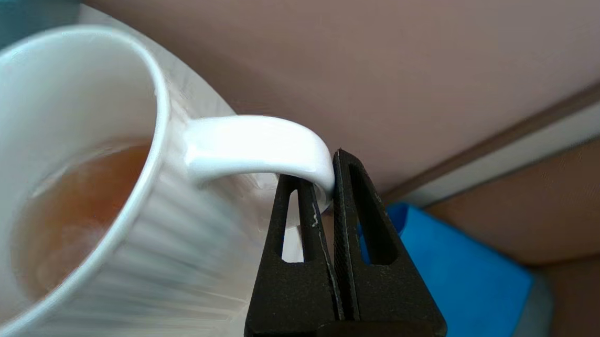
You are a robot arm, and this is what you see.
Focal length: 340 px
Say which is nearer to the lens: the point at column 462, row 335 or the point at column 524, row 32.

The point at column 524, row 32.

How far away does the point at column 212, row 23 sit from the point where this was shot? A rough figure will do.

Approximately 331 mm.

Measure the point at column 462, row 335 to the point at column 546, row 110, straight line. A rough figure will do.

Approximately 342 mm.

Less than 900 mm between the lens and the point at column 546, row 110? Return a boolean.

True

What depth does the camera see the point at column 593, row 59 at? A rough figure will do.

Approximately 306 mm.

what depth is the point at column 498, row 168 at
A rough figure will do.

Approximately 427 mm.

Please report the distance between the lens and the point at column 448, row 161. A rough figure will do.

Approximately 483 mm.

